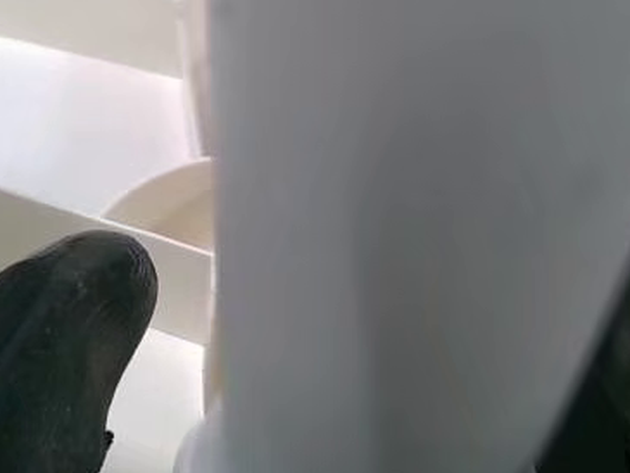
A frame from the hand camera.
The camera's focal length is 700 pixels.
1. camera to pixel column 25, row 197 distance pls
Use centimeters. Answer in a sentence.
The z-distance from the camera to pixel column 25, row 197 is 15.1 cm.
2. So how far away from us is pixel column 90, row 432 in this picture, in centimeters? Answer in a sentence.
Relative to the camera, pixel column 90, row 432 sits at a depth of 7.1 cm.
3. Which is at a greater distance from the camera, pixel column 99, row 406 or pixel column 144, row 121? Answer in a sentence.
From the camera's viewpoint, the farther of pixel column 99, row 406 and pixel column 144, row 121 is pixel column 144, row 121.
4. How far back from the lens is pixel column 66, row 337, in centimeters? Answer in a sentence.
Looking through the camera, pixel column 66, row 337 is about 7.1 cm away.
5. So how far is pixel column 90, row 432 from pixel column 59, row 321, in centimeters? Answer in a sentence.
Measured in 3D, the distance from pixel column 90, row 432 to pixel column 59, row 321 is 1.1 cm.
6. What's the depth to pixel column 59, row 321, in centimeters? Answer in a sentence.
The range from the camera to pixel column 59, row 321 is 7.1 cm.
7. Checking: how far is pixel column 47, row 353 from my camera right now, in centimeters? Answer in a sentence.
The estimated depth of pixel column 47, row 353 from the camera is 6.8 cm.
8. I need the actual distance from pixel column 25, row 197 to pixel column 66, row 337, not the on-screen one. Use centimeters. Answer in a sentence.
Pixel column 25, row 197 and pixel column 66, row 337 sit about 9.0 cm from each other.
